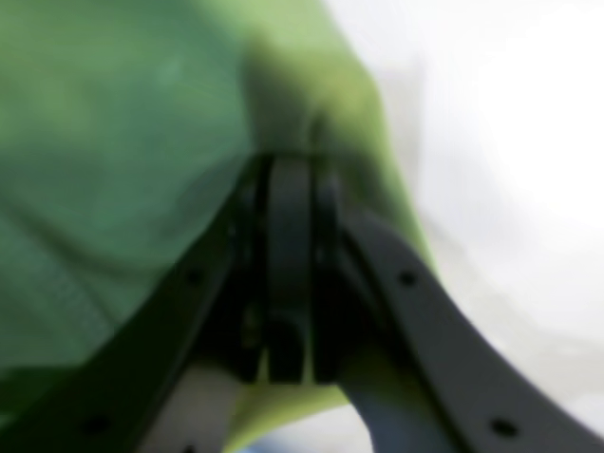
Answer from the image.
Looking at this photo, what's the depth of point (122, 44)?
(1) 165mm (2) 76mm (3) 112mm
3
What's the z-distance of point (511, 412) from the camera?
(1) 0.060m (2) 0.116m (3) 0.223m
1
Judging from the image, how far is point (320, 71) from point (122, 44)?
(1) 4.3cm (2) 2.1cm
1
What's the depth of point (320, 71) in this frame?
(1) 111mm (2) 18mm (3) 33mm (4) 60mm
1
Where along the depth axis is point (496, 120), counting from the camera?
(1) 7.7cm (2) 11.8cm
2
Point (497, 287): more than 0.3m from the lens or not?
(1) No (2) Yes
1
